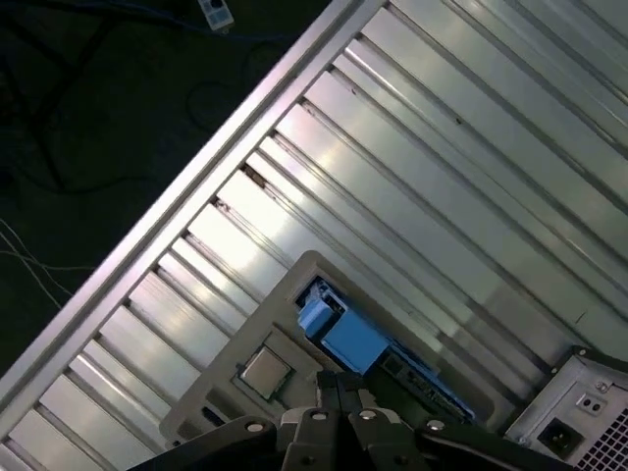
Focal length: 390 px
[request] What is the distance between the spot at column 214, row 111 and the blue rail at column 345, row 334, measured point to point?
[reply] roughly 113.2 centimetres
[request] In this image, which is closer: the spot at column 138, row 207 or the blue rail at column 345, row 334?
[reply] the blue rail at column 345, row 334
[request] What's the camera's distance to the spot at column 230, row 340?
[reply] roughly 34.4 centimetres
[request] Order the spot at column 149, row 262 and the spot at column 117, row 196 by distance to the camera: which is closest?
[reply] the spot at column 149, row 262
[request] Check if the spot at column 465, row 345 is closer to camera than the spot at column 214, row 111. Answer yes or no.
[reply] yes
